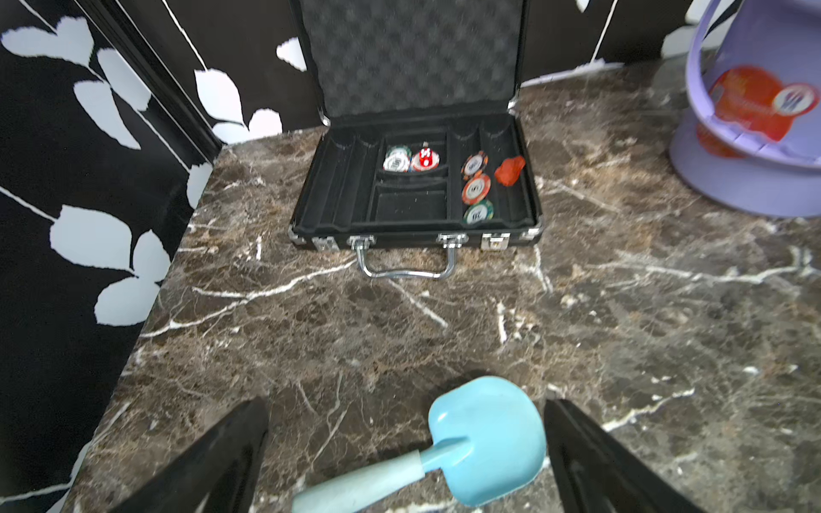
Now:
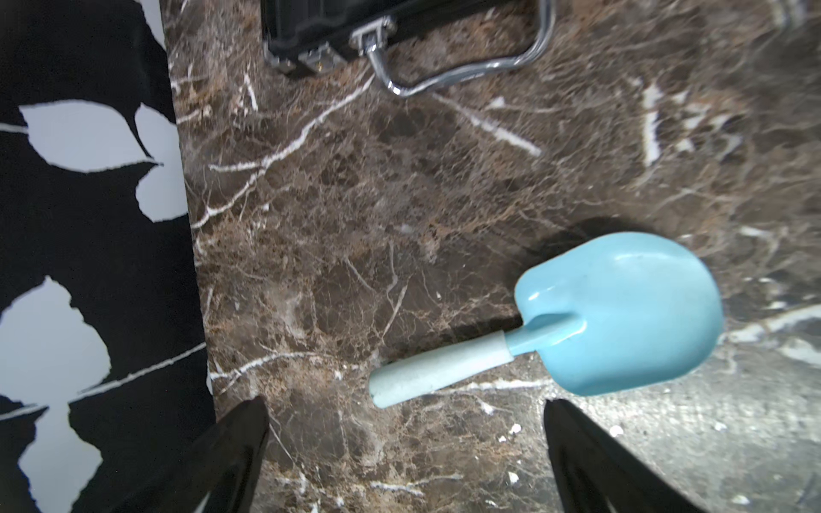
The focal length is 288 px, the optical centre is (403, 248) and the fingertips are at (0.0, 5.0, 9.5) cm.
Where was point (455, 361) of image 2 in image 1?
[379, 475]
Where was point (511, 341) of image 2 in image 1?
[424, 457]
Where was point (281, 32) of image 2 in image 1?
[302, 223]
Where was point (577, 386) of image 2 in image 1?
[470, 499]
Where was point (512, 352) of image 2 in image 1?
[424, 467]
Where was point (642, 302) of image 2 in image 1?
[505, 427]
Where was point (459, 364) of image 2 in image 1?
[382, 478]
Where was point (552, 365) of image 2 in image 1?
[453, 482]
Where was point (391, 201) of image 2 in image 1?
[348, 341]
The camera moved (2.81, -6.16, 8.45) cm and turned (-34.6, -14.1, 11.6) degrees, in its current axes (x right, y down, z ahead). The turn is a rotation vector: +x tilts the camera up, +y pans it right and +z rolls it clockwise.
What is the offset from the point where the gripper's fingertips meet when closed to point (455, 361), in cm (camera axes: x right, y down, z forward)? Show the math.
Same point in image 1: (379, 475)
Lens distortion: small
Without the rotation = (379, 475) rotated by (34.6, 14.1, -11.6) degrees = (471, 262)
Disparity in y = 262 - 361 = -99 px
Pixels from centre = 262 - 248 = 14 px
Depth = (focal length * move down - pixels from centre * move ahead) / disparity = (288 * (-6.16) - 14 * 8.45) / (-99) = (-1774.08 - 118.3) / (-99) = -1892.38 / (-99) = 19.1 cm
Right of the camera: about 3.5 cm
Down from the camera: about 7.0 cm
Offset = (right, down, depth) - fingertips = (3.5, 7.0, 19.1) - (0.0, 5.0, 9.5) = (3.5, 2.0, 9.6) cm
Between the fingers? no
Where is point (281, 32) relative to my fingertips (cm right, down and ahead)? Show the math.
Same point in image 1: (302, 223)
Lens distortion: small
Without the rotation = (302, 223) rotated by (34.6, 14.1, -11.6) degrees = (339, 41)
Disparity in x = 339 - 281 = 58 px
Pixels from centre = 339 - 403 = -64 px
Depth = (focal length * move right - pixels from centre * move ahead) / disparity = (288 * 2.81 - (-64) * 8.45) / 58 = (809.28 - (-540.8)) / 58 = 1350.08 / 58 = 23.3 cm
Right of the camera: about -9.8 cm
Down from the camera: about -16.4 cm
Offset = (right, down, depth) - fingertips = (-9.8, -16.4, 23.3) - (0.0, 5.0, 9.5) = (-9.8, -21.4, 13.8) cm
Between the fingers? no
